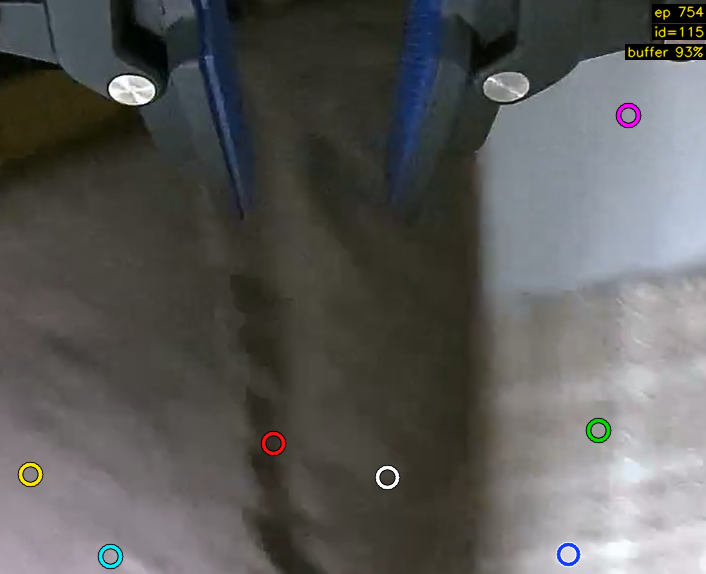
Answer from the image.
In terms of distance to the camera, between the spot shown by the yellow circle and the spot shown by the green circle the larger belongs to the spot shown by the yellow circle.
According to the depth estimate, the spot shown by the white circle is 21 centimetres from the camera.
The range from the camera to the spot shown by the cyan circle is 24 centimetres.
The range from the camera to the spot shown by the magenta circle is 17 centimetres.
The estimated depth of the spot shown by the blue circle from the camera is 22 centimetres.
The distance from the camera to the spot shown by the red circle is 21 centimetres.
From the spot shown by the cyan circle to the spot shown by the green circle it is 21 centimetres.
